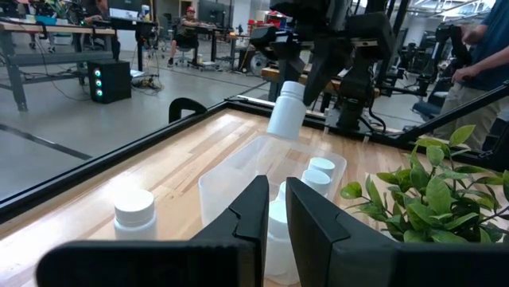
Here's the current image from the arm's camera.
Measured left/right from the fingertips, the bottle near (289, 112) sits 2.9 centimeters to the right.
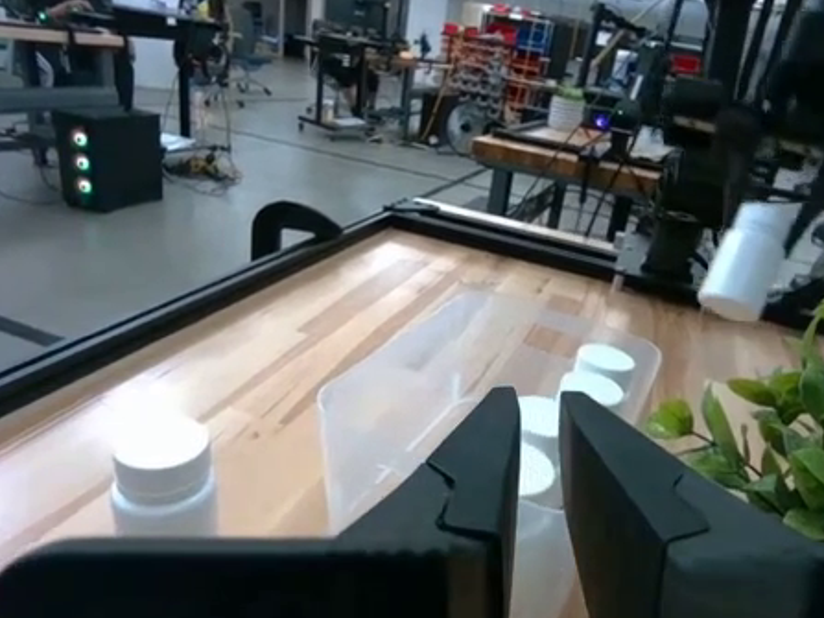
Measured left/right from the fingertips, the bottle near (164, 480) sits 13.8 centimeters to the left.
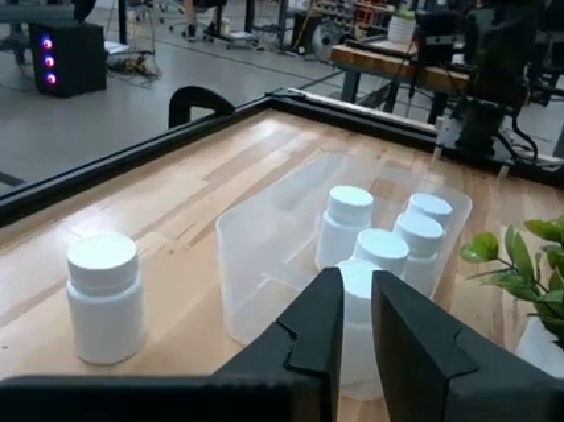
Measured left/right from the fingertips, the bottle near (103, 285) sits 12.9 centimeters to the left.
